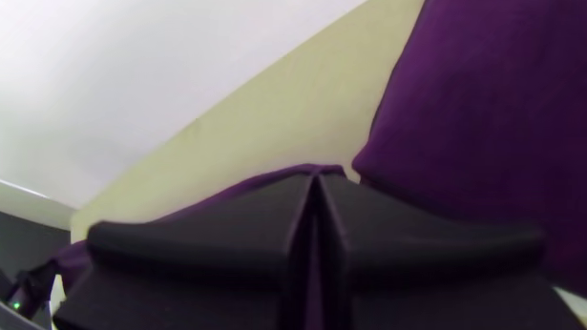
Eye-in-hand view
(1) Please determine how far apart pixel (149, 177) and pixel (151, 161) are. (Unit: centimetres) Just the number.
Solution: 2.4
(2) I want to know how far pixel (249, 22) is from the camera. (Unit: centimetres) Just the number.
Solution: 41.3
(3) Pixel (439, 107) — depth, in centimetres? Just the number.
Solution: 9.4
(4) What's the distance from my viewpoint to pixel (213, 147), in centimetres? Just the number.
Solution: 36.2
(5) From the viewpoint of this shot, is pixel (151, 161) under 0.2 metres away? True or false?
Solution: false
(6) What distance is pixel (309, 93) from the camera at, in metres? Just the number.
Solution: 0.289
